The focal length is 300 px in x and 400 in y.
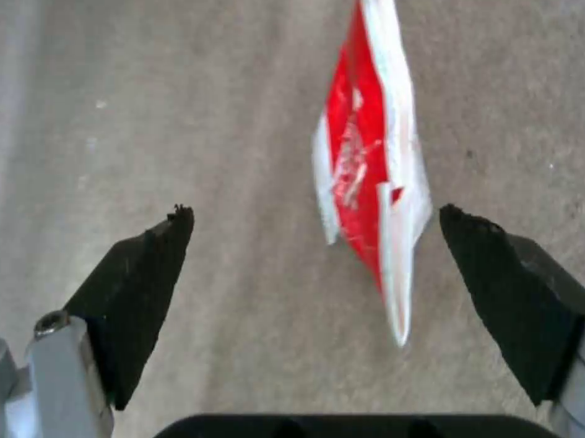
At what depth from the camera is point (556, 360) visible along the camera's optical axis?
0.072 metres

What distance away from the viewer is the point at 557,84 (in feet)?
0.702

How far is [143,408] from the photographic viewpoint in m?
0.291

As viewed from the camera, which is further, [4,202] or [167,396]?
[4,202]

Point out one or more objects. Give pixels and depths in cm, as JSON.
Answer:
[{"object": "packet", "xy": [366, 176], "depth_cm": 19.7}]

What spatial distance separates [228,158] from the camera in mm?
274

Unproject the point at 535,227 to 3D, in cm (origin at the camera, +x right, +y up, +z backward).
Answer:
(17.5, -0.5, -21.5)

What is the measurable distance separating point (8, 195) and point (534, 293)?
0.464 metres

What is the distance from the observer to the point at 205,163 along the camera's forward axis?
279 millimetres

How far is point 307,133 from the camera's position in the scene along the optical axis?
0.256 meters

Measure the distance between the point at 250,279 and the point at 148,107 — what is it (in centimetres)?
16.3

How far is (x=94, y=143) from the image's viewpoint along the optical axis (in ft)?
1.021

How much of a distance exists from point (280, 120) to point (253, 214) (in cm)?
6.6

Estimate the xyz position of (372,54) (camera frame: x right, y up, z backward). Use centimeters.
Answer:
(4.7, 7.2, -17.7)

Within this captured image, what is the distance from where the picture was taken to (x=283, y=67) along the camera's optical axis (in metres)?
0.263

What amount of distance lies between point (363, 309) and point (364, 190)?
0.263 ft

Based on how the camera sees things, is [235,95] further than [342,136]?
Yes

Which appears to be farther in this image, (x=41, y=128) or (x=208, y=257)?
(x=41, y=128)
